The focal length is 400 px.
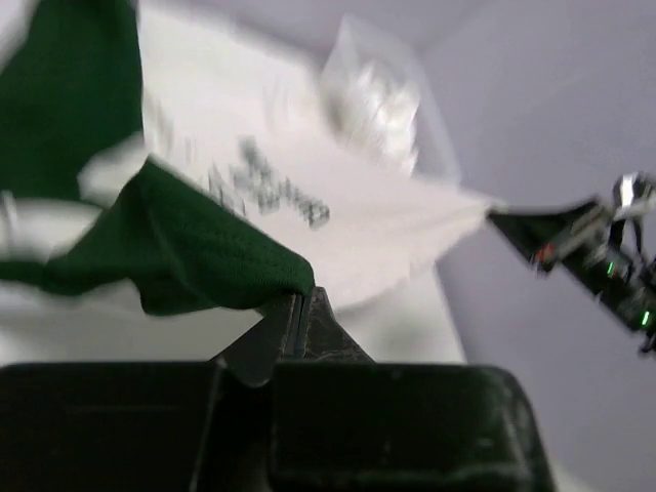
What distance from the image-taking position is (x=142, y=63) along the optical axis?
560 mm

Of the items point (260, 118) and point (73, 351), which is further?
point (260, 118)

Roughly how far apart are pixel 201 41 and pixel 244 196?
11.00 inches

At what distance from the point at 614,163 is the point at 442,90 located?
36.9cm

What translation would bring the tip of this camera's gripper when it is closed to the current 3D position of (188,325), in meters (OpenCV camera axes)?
(-0.151, 0.072, 0.324)

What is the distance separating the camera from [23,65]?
0.43 metres

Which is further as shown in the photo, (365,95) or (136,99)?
(365,95)

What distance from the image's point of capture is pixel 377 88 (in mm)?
835

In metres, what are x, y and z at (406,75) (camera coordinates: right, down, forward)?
(0.190, -0.389, 0.893)

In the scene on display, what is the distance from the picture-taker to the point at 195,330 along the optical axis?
47.8cm

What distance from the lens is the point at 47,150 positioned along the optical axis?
0.41 m

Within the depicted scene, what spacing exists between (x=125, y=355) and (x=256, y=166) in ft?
1.11

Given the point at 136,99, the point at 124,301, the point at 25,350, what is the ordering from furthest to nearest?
the point at 136,99 → the point at 124,301 → the point at 25,350

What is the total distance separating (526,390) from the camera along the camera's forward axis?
78.7cm

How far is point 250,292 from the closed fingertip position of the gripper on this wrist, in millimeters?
25

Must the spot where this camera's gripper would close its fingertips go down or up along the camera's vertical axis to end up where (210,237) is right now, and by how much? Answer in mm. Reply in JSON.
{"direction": "up", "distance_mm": 22}

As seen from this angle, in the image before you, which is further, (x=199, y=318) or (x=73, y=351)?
(x=199, y=318)

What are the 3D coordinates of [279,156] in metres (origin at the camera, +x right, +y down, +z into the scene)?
(-0.070, -0.157, 0.675)

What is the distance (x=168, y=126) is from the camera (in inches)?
21.71

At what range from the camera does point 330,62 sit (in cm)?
80.3

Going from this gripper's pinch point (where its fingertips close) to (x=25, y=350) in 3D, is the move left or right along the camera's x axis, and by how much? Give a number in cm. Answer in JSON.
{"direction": "left", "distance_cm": 26.6}

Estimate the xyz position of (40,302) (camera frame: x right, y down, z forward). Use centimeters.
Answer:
(-27.0, 5.1, 38.3)

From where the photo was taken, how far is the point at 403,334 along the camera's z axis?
75.1 cm

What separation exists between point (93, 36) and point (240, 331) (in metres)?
0.41

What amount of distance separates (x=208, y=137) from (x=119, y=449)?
609 mm

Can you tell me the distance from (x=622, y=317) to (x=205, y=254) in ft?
1.48

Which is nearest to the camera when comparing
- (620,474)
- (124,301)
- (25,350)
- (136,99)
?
(25,350)
